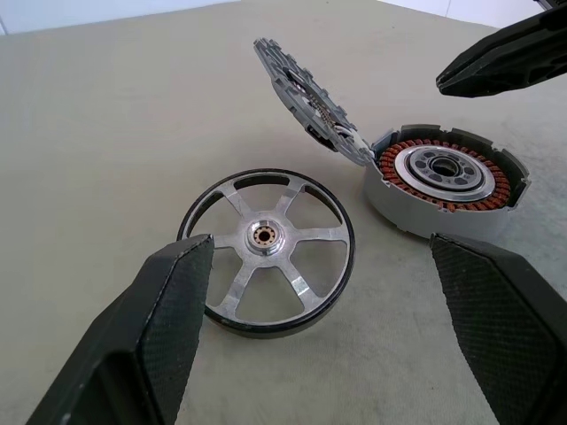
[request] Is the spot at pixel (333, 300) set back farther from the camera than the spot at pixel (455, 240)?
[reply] Yes
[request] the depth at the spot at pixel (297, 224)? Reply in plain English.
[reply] The distance from the camera to the spot at pixel (297, 224) comes out to 20.9 centimetres.
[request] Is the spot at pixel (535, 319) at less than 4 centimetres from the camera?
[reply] No
